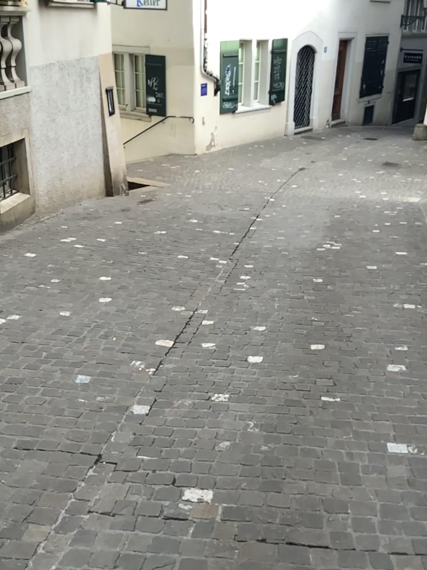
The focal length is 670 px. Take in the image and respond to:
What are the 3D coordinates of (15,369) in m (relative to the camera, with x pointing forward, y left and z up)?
(3.92, 1.14, -0.49)

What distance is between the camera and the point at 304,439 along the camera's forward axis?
3219 millimetres

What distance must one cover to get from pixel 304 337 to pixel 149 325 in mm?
1092

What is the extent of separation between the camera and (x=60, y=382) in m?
3.78

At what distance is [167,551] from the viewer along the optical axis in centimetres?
240

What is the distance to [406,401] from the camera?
3673 millimetres

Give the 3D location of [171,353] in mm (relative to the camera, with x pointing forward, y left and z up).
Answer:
(4280, 267, -437)

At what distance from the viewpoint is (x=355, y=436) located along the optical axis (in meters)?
3.26

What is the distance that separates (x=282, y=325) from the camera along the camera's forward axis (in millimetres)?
4862

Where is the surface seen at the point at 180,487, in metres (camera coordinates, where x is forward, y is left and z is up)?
(2.80, 0.13, -0.84)

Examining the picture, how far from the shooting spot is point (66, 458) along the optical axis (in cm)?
301

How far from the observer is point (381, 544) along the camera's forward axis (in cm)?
243

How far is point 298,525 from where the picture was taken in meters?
2.54
